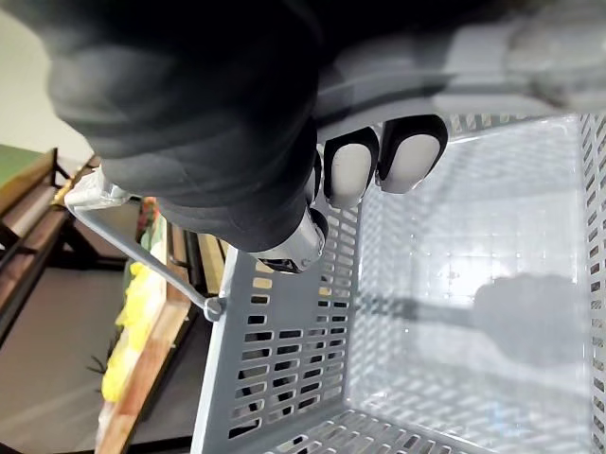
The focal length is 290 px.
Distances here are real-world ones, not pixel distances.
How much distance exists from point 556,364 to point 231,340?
26.2 centimetres

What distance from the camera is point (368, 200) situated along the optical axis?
0.357 metres

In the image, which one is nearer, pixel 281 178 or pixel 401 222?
pixel 281 178

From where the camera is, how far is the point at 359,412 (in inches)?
11.82

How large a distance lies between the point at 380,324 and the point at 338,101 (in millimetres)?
294

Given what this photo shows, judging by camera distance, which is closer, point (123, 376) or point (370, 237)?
point (370, 237)

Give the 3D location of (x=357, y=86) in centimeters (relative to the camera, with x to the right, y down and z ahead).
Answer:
(1.5, -3.5, 6.6)

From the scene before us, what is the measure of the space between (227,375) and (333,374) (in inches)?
5.45

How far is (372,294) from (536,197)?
0.179 meters

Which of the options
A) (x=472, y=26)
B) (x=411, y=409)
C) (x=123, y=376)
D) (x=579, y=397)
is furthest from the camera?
(x=123, y=376)

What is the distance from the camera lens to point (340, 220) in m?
0.332

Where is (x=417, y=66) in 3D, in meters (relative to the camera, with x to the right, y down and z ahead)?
(0.026, -0.036, 0.061)

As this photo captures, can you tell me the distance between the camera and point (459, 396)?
26.3cm

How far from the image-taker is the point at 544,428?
22.0 cm

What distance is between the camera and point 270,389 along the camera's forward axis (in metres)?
0.254

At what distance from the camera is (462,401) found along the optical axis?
0.260 metres

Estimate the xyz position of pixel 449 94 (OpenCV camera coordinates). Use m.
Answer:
(0.035, -0.033, 0.066)

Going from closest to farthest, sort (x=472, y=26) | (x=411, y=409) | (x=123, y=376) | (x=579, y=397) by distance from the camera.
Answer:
(x=472, y=26) → (x=579, y=397) → (x=411, y=409) → (x=123, y=376)

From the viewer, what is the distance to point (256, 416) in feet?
0.785

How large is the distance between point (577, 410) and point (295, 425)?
0.739ft

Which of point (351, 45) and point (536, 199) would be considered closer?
point (351, 45)

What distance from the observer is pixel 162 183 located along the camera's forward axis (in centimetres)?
6.0
